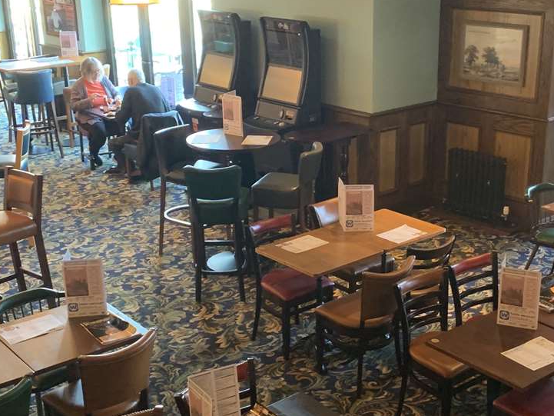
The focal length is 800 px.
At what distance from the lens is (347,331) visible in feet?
15.9

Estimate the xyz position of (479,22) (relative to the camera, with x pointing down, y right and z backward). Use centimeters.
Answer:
(-173, 191, -752)

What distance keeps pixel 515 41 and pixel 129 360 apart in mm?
4972

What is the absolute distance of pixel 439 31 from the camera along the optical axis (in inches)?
309

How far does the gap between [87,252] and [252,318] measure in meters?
2.01

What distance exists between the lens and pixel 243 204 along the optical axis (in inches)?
267

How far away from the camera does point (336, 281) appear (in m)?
6.44

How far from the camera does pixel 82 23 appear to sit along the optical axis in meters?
11.7

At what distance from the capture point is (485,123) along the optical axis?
7.71 m

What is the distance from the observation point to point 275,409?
12.0 feet

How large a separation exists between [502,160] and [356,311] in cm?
328

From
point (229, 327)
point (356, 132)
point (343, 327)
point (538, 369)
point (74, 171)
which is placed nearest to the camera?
point (538, 369)

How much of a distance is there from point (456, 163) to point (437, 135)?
35cm

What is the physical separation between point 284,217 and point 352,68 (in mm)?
2382

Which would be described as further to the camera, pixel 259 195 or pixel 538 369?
pixel 259 195

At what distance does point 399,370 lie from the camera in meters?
5.19

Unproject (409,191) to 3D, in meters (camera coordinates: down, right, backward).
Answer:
(-0.16, 1.35, -8.16)

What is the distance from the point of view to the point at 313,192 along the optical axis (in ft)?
23.3

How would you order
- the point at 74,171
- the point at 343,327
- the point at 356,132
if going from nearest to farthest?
the point at 343,327, the point at 356,132, the point at 74,171

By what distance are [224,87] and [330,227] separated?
3356 mm

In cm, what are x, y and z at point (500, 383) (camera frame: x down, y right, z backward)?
(89, 114, -401)

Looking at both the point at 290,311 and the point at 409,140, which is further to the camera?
the point at 409,140

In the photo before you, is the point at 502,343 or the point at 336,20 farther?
the point at 336,20
